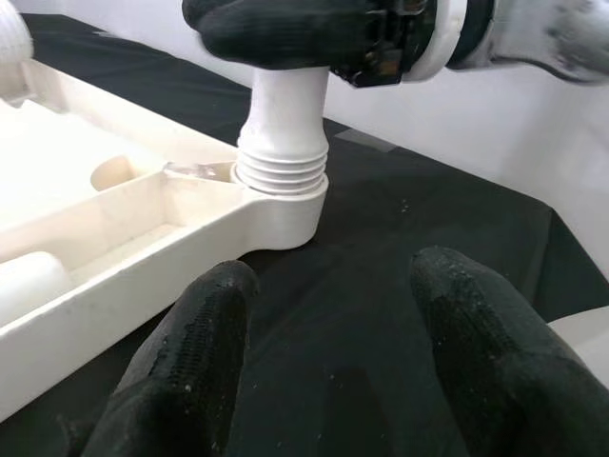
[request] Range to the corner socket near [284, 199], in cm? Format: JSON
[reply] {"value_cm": 22.2}
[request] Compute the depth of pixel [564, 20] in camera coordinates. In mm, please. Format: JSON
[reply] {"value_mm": 195}
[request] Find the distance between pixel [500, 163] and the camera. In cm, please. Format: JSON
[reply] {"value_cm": 40.0}
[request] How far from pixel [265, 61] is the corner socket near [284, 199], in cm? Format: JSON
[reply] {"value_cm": 7.8}
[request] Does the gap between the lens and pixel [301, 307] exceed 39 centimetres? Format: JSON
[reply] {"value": false}
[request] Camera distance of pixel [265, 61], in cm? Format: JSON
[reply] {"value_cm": 16.9}
